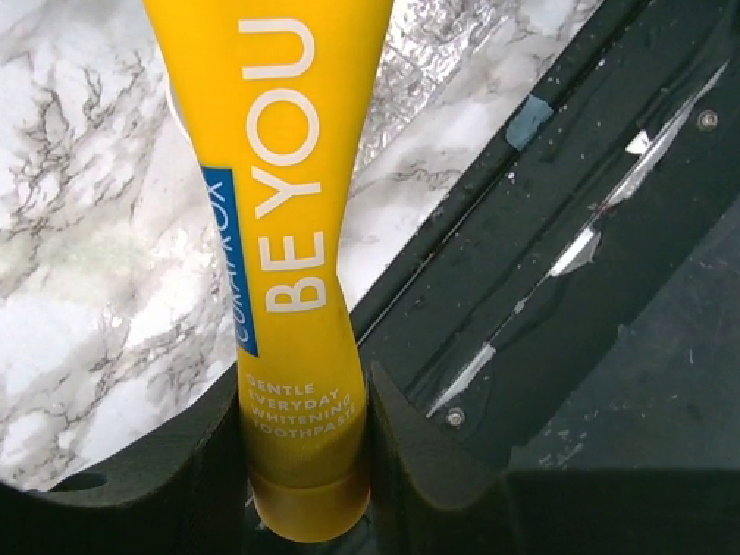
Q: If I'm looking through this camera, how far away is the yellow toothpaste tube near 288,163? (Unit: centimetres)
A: 7.7 cm
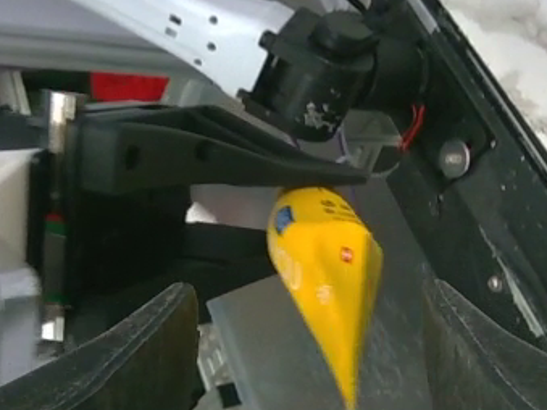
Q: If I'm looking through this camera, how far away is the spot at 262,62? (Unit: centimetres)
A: 43.0 cm
